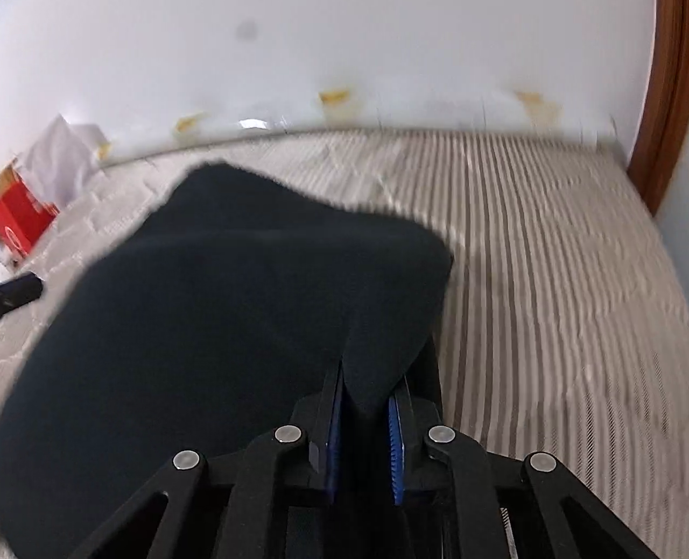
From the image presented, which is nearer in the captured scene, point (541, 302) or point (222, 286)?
point (222, 286)

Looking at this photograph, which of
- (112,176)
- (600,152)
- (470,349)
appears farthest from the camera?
(112,176)

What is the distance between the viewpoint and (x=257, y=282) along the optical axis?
162 millimetres

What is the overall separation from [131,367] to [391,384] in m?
0.131

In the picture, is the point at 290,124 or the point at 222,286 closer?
the point at 222,286

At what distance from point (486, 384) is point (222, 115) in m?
0.496

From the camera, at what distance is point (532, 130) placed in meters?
0.326

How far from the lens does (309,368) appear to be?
13.4 centimetres

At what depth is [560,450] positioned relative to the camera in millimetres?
134

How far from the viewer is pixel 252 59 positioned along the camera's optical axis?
15.85 inches

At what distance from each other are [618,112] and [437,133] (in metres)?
0.289

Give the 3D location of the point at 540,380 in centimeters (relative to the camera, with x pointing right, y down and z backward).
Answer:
(11.3, 5.9, -16.3)

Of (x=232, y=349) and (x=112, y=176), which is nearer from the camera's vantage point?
(x=232, y=349)

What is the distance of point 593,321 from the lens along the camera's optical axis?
0.179 metres

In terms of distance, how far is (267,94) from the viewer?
0.441m

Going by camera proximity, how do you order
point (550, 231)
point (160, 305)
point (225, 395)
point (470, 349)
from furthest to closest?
1. point (550, 231)
2. point (470, 349)
3. point (160, 305)
4. point (225, 395)

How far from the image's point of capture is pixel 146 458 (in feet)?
0.381

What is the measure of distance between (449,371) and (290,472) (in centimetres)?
13.5

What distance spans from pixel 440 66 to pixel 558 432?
1.392 feet

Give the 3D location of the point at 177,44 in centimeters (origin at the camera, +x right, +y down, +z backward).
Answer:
(-27.5, -37.8, -38.9)

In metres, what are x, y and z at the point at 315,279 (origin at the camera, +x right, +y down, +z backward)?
(-0.014, 0.000, -0.157)

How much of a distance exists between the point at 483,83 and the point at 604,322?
13.52 inches

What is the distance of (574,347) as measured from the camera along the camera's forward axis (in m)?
0.171
